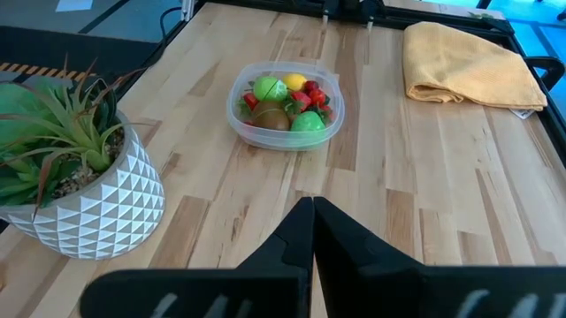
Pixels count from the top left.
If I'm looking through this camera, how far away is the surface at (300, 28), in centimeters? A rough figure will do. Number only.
65
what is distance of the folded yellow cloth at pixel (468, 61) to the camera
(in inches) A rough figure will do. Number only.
21
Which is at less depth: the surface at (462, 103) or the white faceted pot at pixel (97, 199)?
white faceted pot at pixel (97, 199)
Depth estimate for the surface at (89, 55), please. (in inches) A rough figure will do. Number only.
73
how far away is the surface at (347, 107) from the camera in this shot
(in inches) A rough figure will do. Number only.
19
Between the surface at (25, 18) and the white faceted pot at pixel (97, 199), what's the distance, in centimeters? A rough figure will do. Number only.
276
